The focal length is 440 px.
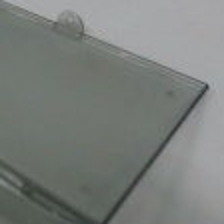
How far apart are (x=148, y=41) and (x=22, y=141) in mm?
104

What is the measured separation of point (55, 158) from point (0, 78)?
0.208 feet

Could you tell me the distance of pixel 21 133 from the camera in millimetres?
228

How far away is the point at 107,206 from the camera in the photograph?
20.7 cm

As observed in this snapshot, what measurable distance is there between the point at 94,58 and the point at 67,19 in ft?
0.120

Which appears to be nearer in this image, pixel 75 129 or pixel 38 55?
pixel 75 129

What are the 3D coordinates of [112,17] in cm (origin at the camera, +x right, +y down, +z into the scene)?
(0.0, -6.3, 28.9)

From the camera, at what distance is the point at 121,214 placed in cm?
20.6

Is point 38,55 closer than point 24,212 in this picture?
No

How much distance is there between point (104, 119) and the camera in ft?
0.779

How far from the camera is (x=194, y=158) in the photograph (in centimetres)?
22.7

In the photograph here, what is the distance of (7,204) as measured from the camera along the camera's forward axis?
0.202 metres

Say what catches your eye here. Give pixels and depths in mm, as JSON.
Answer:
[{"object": "lid", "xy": [17, 85], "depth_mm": 248}]

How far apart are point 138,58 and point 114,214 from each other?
99 mm

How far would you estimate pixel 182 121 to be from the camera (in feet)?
0.789

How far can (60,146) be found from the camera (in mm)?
225

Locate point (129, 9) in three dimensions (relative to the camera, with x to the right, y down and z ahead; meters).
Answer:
(0.010, -0.069, 0.294)
